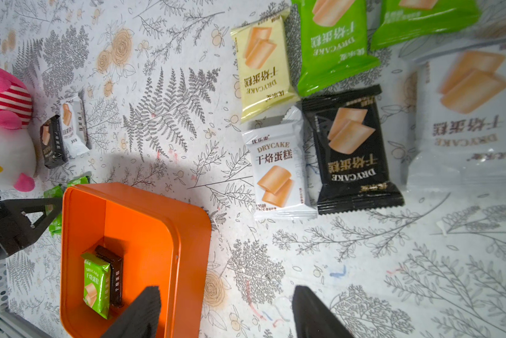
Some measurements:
Hand cam up/down from the gripper's centerline for the pale yellow packet at [265, 63] - Up
Hand cam up/down from the gripper's centerline for the large white packet at [466, 125] - Up
jaw tips to the boxed green packet at [96, 287] forward along the approach axis - 120 mm
the storage box at [143, 226] horizontal side vs hand - Left
the pale yellow packet at [265, 63] L/R of the jaws - Right
the large white packet at [466, 125] depth from viewpoint - 123 mm
